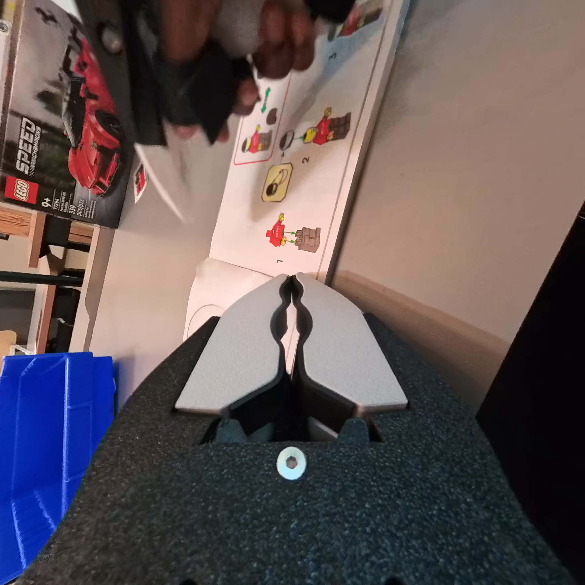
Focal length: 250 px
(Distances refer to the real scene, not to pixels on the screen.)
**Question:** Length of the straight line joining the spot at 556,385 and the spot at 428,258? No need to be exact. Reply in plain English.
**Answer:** They're about 6 centimeters apart.

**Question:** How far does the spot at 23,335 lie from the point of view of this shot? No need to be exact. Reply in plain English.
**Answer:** It's about 217 centimeters away.

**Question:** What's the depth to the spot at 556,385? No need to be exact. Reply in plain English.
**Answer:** I'd say 8 centimeters.

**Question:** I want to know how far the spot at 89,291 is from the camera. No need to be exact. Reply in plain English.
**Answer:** Estimated at 55 centimeters.

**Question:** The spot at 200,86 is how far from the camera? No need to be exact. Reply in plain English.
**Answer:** It's about 11 centimeters away.

